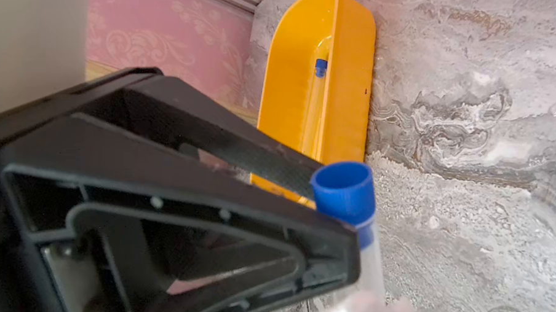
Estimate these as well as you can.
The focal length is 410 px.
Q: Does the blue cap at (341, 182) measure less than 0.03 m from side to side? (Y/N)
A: Y
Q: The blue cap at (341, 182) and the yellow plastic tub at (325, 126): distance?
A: 0.289 m
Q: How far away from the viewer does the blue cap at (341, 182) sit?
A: 0.108 m
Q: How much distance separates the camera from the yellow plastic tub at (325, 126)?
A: 0.396 m
